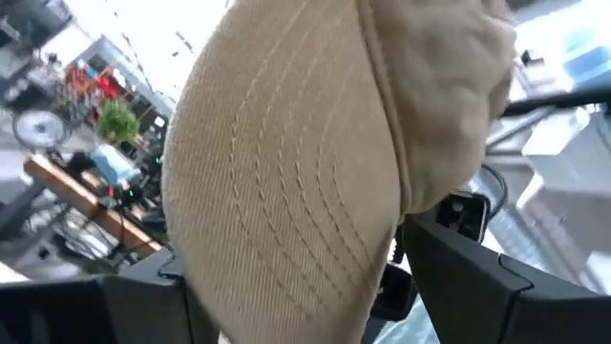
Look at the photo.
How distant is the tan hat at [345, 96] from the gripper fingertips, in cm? 4.7 cm
